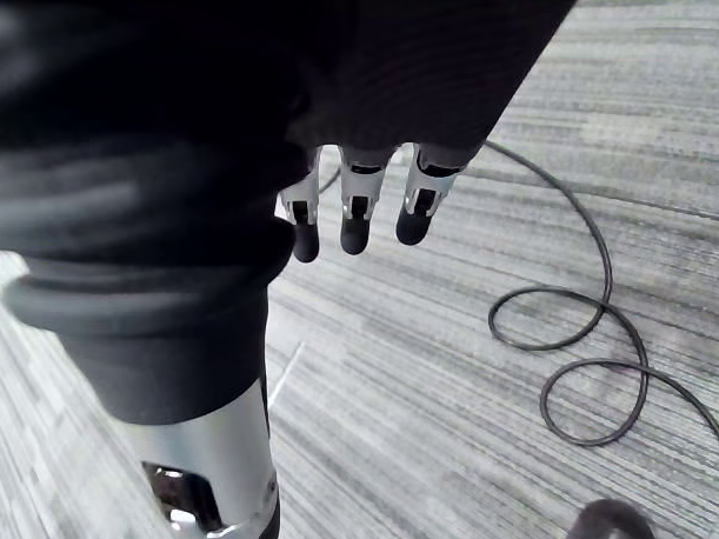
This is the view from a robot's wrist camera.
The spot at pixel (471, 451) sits 38.8 cm from the camera.
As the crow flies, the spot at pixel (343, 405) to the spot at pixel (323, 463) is 7.5 cm.
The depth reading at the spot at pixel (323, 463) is 44.6 cm.
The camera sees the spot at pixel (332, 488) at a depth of 42.8 cm.
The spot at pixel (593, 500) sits 33.3 cm from the camera.
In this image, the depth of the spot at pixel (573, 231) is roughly 42.9 cm.
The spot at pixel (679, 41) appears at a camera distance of 45.3 cm.
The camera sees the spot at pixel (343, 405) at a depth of 46.4 cm.
